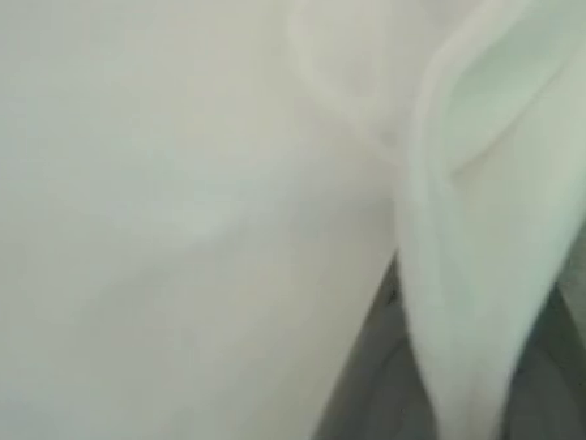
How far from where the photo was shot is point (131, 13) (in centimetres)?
12.6

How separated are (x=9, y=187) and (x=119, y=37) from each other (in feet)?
0.121

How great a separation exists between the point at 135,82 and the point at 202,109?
0.051 feet

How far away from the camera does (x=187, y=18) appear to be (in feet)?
0.398

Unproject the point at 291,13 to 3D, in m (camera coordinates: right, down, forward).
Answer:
(0.000, -0.036, 0.111)

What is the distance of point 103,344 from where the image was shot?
133 millimetres

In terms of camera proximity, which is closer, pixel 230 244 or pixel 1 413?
pixel 230 244

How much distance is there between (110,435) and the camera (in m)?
0.134

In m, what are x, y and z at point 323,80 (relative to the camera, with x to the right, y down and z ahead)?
(0.005, -0.023, 0.108)

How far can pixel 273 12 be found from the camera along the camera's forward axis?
113 mm

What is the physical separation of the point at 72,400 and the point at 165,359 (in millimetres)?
22

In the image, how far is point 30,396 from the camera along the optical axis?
140 mm

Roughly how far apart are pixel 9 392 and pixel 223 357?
0.159 ft

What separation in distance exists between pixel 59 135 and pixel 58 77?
11 mm

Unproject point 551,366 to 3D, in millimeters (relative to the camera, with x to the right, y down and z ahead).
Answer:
(28, 17, 69)

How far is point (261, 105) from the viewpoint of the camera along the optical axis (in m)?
0.114

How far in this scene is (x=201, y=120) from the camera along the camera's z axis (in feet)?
0.396

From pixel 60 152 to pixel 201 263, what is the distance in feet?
0.121

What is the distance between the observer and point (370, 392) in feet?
0.226
